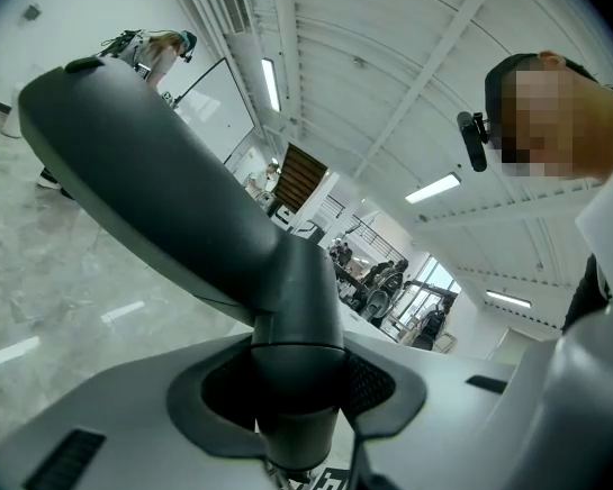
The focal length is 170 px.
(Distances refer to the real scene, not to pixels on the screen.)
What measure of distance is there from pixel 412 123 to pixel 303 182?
3.585 m

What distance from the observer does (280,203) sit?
195.59 inches

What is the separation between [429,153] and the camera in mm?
2071

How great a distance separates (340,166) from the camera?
391.2cm

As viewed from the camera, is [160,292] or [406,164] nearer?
[160,292]

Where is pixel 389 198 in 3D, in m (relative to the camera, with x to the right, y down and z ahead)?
(2.042, -1.145, 3.916)

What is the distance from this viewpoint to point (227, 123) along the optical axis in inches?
71.42

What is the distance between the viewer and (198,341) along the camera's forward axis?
754mm

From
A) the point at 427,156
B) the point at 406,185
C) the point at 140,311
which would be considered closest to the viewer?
the point at 140,311

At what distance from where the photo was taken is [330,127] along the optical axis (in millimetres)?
3061

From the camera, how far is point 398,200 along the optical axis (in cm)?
373.2

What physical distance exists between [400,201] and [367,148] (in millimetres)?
1537

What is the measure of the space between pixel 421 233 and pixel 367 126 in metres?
2.965

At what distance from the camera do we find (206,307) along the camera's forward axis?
3.427 ft

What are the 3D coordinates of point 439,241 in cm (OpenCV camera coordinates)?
(337.0, -11.6, 376.3)

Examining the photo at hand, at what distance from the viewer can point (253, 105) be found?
3357 mm

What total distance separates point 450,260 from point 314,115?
491.3cm

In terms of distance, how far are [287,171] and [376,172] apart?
2.739 meters

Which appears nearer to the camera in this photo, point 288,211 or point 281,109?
point 281,109

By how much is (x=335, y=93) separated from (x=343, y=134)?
903 mm

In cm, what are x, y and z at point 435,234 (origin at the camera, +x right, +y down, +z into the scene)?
(317.3, -27.6, 366.5)

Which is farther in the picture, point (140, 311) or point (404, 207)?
point (404, 207)

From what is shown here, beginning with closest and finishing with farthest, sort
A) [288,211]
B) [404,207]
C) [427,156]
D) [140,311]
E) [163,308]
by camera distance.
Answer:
[140,311] < [163,308] < [427,156] < [404,207] < [288,211]
